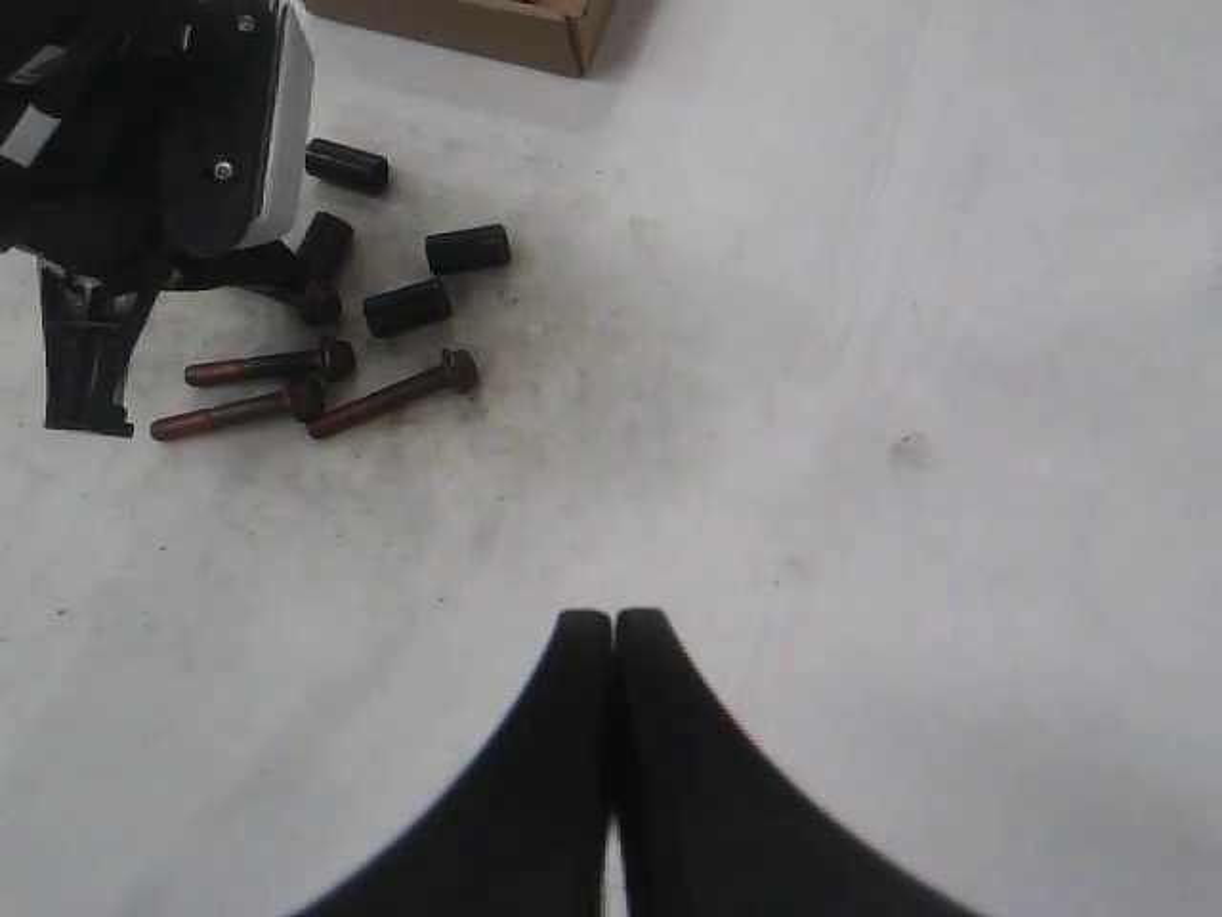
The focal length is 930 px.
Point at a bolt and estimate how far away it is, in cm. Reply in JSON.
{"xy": [455, 373], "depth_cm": 38.3}
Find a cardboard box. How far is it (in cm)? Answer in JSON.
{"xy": [554, 37], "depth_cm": 41.2}
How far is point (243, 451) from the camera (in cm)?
39.9
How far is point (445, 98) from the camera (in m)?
0.44
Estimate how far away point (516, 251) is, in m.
0.41
